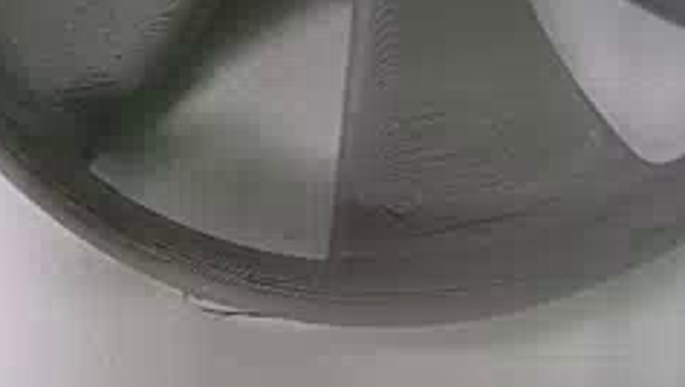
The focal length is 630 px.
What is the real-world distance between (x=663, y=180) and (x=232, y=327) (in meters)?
0.13

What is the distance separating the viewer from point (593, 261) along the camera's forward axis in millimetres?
151

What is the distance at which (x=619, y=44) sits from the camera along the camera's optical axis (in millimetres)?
210

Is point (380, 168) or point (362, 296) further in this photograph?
point (380, 168)

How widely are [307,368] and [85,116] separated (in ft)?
0.34

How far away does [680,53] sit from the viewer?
0.21 meters

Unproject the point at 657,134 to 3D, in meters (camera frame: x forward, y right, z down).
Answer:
(0.205, 0.097, -0.018)

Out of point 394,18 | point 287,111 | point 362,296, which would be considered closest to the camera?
point 362,296

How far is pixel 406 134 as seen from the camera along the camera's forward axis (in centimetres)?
18.0

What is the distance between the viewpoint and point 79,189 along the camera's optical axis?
0.500 feet

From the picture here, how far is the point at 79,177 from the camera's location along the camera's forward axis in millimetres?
157

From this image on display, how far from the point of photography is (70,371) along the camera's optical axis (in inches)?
7.28

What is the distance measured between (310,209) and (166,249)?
0.06 metres

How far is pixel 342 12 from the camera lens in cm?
20.6

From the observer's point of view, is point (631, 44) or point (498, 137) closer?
point (498, 137)

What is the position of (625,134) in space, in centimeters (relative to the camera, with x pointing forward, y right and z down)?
(20.4, 8.7, -1.8)

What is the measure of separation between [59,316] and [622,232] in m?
0.16

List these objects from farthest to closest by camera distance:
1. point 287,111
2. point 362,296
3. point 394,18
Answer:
point 287,111
point 394,18
point 362,296

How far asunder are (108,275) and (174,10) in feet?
0.28

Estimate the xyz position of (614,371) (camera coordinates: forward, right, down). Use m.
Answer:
(0.193, 0.080, 0.053)

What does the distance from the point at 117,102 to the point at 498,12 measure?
0.12m

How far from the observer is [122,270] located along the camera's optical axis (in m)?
0.19
